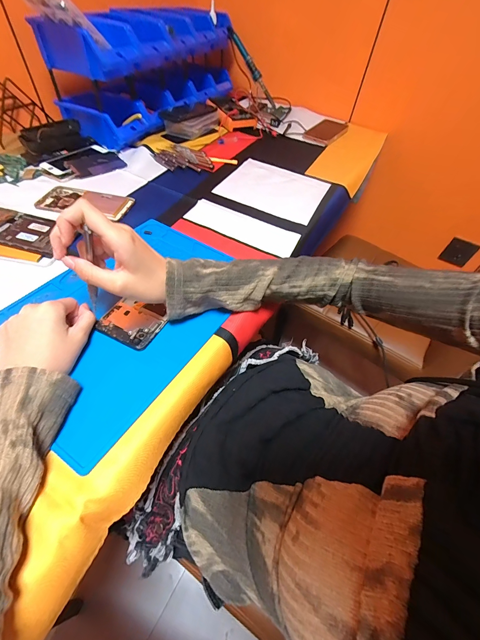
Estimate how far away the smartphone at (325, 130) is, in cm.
80.9
